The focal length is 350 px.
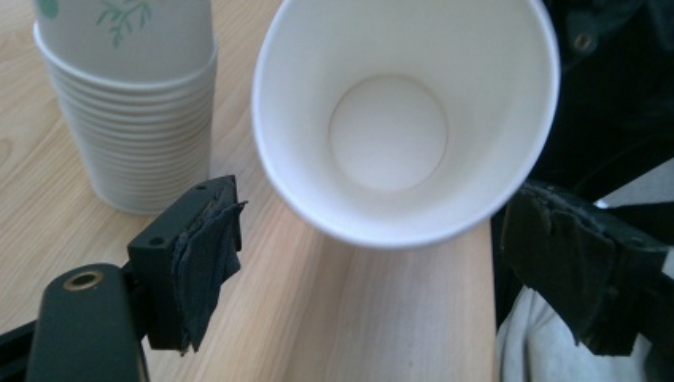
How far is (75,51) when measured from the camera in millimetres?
129

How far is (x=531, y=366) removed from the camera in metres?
0.22

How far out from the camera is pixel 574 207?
0.241 feet

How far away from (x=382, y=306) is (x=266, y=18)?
0.33 meters

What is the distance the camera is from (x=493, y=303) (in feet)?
0.84

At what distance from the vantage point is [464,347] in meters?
0.23

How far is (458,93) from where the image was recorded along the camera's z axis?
0.12m

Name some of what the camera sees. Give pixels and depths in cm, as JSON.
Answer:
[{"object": "paper cup", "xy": [406, 120], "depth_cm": 13.2}]

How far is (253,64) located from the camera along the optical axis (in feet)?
1.08

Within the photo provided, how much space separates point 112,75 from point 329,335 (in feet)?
0.56

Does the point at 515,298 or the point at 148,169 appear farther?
the point at 515,298

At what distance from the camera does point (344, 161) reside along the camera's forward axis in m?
0.14

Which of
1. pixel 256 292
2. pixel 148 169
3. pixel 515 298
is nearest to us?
pixel 148 169

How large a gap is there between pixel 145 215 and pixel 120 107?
0.09 meters

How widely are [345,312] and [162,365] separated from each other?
0.341 ft

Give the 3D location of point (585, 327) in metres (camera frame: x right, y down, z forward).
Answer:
(0.049, 0.027, 0.066)

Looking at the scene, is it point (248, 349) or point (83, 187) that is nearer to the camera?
point (248, 349)

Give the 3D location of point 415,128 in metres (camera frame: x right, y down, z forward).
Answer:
(0.031, -0.024, 0.132)
